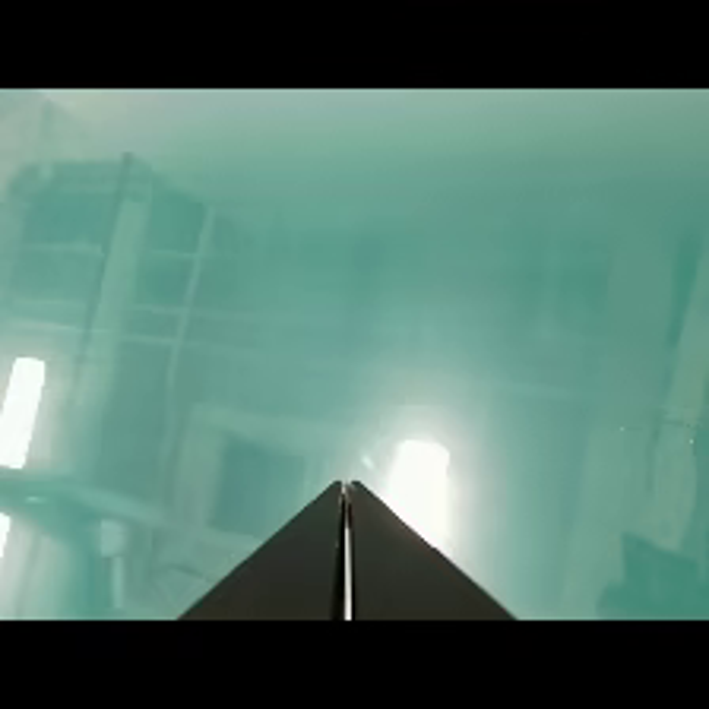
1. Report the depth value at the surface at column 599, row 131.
About 404 mm from the camera.
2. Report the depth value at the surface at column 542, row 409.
About 391 mm from the camera.
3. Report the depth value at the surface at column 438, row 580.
About 118 mm from the camera.
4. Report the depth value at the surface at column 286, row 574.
About 117 mm from the camera.
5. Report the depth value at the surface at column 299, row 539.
About 132 mm from the camera.
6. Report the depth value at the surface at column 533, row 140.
About 420 mm from the camera.
